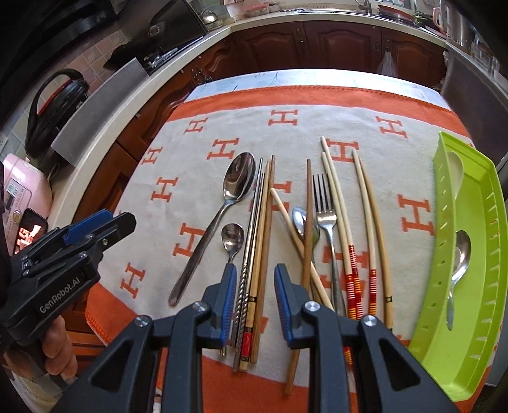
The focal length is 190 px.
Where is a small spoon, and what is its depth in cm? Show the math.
Location: (232, 237)
Edge pixels: (223, 245), (244, 239)
Size in the image = √((244 - 223)² + (245 - 239)²) = 22 px
Actual size ≈ 2.4 cm
Depth = focal length × actual size / size in the image = 190 × 2.4 / 22 = 20.7 cm
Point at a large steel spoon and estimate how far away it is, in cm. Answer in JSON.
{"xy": [222, 210], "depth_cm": 22.9}
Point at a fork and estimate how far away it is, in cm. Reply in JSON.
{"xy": [325, 216], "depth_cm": 19.1}
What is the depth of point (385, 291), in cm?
14.1
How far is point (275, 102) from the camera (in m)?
0.30
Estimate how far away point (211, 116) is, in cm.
33.7
